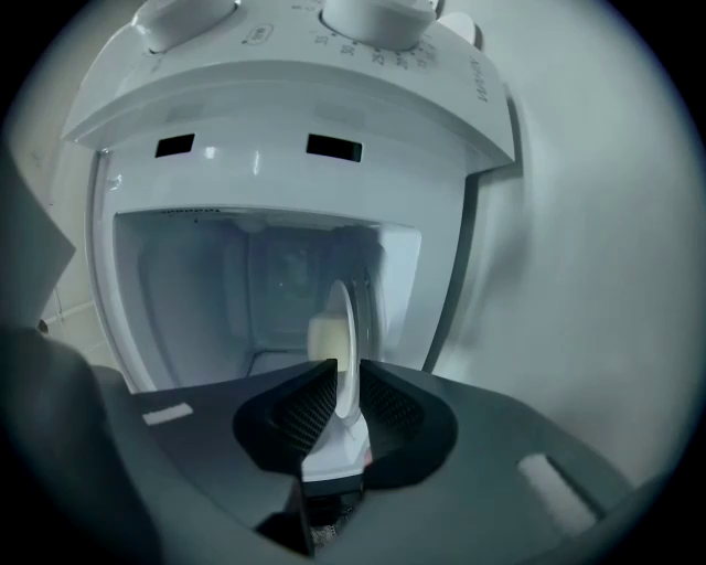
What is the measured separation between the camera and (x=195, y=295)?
18.4 centimetres

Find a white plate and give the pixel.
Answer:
(344, 343)
